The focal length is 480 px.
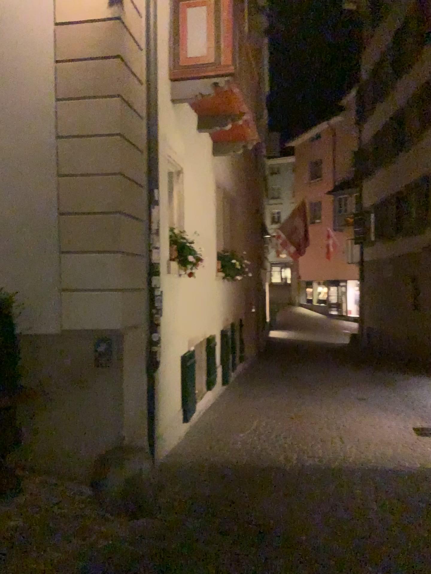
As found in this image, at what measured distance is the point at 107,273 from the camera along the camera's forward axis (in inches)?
159

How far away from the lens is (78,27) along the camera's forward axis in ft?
12.9

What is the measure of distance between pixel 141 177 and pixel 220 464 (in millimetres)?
2852

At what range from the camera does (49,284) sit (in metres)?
4.00

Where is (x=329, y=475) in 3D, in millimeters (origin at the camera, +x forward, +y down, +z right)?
(4422, 1796, 1064)

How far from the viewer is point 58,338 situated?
155 inches

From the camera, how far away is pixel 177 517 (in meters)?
3.55

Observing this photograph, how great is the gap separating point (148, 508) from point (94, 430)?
748 mm

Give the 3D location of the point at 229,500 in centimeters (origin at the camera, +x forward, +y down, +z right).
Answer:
(388, 178, 12)

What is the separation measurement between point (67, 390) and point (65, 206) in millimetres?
1511

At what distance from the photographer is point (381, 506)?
3768mm

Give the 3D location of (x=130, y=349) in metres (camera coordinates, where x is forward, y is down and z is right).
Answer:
(4.11, 0.59, -0.72)

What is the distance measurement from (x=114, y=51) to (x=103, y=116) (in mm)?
549

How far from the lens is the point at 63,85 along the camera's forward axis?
3.94 meters

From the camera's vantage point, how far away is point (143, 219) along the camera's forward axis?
4.31m

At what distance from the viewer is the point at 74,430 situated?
3.94 m

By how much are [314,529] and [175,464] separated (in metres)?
1.74

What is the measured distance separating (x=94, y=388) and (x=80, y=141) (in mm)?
2022
